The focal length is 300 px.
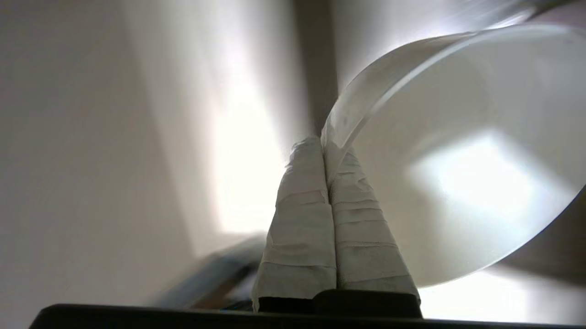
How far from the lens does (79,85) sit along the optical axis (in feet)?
1.252

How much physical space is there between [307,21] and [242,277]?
0.444 m

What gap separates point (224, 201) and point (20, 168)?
0.852 ft

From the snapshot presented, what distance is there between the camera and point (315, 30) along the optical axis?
47.5 centimetres

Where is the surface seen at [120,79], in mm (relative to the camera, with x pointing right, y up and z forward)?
(-249, 123, 423)

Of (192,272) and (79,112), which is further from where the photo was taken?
(192,272)

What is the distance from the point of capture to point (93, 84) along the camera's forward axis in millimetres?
394

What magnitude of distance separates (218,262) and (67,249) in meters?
0.240

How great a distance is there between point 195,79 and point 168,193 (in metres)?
0.202

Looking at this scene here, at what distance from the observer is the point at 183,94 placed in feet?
1.464

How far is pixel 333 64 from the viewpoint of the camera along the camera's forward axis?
51.8cm

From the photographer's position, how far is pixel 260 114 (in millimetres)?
441

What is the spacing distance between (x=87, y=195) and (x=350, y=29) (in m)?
0.465

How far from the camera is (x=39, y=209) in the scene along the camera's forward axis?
14.22 inches

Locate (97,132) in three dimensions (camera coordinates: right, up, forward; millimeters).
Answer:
(-270, 45, 406)

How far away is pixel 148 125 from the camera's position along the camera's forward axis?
461 millimetres

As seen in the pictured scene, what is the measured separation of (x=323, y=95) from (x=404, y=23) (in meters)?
0.164

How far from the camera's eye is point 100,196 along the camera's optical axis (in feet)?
1.365

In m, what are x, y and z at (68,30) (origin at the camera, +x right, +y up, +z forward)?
(-0.280, 0.168, 0.366)

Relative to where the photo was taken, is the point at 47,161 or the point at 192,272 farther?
the point at 192,272
